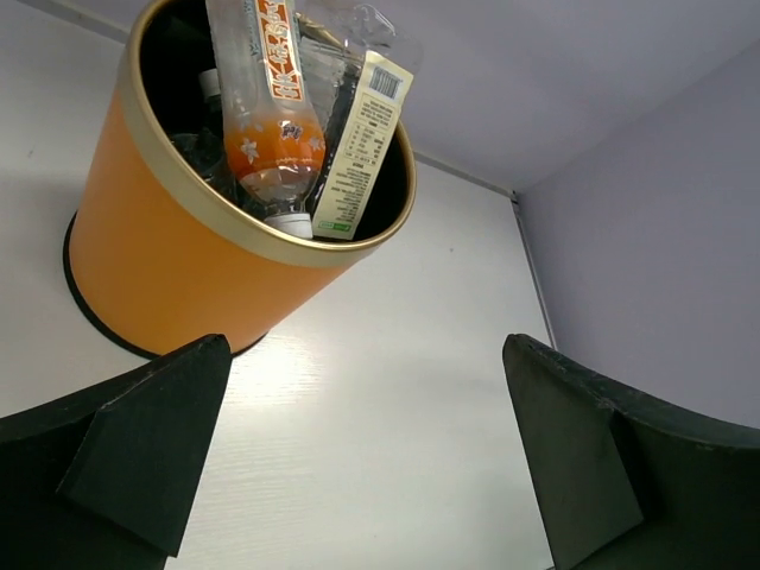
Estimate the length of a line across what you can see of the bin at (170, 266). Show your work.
Physical span ≈ 18.5 cm
Opposite edges: (101, 135), (331, 279)
Span in the image = √((331 - 101)² + (279 - 135)²) = 271 px
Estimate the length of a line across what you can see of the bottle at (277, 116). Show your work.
Physical span ≈ 5.6 cm
Opposite edges: (224, 123), (313, 112)
Span in the image = √((313 - 224)² + (123 - 112)²) = 90 px
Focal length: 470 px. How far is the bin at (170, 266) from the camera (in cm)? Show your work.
Distance = focal length · physical span / span in the image = 470 · 18.5 / 271 = 32.1 cm
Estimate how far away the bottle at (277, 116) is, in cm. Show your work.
Distance = focal length · physical span / span in the image = 470 · 5.6 / 90 = 29.2 cm
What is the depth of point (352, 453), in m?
0.55
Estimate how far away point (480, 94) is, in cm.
79.8
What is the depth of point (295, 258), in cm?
30.2
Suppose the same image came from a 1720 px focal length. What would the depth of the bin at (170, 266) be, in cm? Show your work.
Distance = focal length · physical span / span in the image = 1720 · 18.5 / 271 = 117.4 cm
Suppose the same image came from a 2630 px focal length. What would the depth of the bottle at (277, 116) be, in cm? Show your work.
Distance = focal length · physical span / span in the image = 2630 · 5.6 / 90 = 163.6 cm
